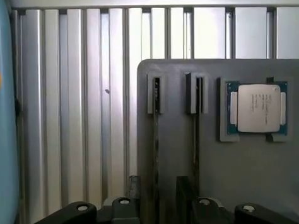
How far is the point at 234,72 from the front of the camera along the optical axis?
0.232 meters

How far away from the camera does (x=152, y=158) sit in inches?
9.08

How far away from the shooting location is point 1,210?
19.7cm

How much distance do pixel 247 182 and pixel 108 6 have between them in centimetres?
21.2

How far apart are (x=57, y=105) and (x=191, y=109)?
0.127m

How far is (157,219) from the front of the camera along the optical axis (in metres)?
0.222

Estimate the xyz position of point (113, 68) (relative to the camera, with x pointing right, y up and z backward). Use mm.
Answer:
(-35, 42, -236)

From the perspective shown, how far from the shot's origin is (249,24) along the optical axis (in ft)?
0.780

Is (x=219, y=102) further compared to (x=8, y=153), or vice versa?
(x=219, y=102)

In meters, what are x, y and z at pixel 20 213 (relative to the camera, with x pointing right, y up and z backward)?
(-0.125, -0.098, -0.235)

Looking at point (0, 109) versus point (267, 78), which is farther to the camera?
point (267, 78)

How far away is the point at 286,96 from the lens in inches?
8.78

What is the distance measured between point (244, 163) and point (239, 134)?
1.09 inches

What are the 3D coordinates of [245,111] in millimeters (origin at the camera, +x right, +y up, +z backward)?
(84, 1, -219)

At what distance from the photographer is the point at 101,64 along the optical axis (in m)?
0.237

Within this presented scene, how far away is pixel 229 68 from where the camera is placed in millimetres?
232

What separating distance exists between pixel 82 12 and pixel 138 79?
85 millimetres

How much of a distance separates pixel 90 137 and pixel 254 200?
0.166 metres

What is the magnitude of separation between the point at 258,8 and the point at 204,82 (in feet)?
0.327

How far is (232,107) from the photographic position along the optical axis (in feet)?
0.720

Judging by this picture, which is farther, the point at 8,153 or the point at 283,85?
the point at 283,85
